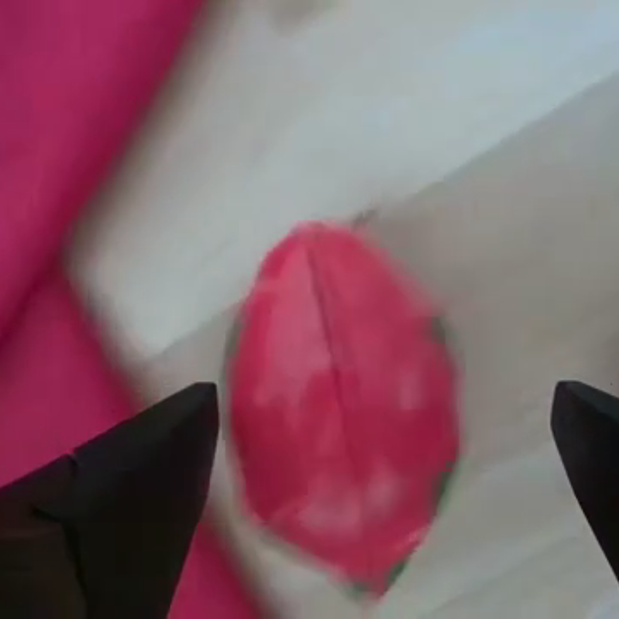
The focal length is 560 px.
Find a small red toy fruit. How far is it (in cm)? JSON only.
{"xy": [339, 404], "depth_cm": 9.9}
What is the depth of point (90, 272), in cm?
14.2
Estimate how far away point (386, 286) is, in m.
0.11
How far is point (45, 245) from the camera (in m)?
0.13
